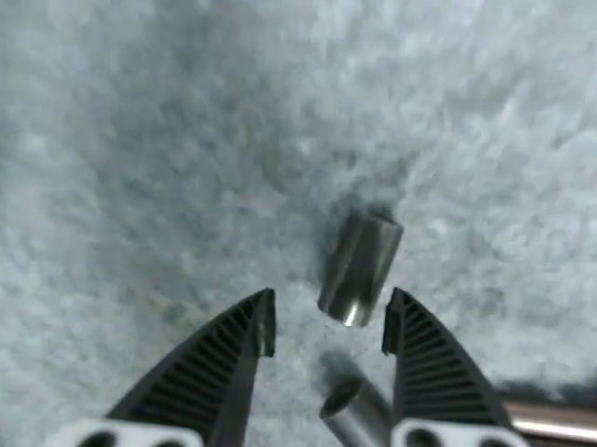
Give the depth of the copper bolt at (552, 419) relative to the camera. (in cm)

Close to 13.0 centimetres.

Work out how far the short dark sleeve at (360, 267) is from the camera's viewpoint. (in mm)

It's roughly 136 millimetres from the lens.

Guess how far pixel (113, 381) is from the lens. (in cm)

Somewhere near 16.4 centimetres.

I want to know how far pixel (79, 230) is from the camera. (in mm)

The depth is 163 millimetres.

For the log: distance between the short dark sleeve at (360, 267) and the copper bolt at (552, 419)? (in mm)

About 75 millimetres.

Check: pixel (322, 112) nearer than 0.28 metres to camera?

Yes

